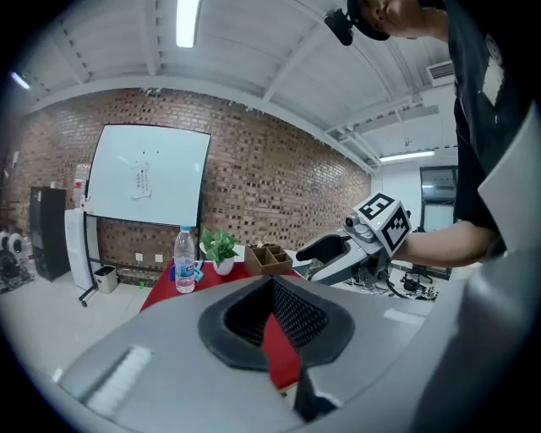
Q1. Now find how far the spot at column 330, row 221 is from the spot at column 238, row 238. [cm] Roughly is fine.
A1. 173 cm

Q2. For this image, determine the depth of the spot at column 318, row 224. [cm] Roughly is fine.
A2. 219 cm

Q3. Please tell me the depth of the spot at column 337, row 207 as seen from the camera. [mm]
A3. 2413 mm

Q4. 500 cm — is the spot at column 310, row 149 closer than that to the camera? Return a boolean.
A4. True

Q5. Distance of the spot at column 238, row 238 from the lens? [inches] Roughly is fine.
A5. 62 in

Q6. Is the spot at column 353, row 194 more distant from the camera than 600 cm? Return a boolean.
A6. False

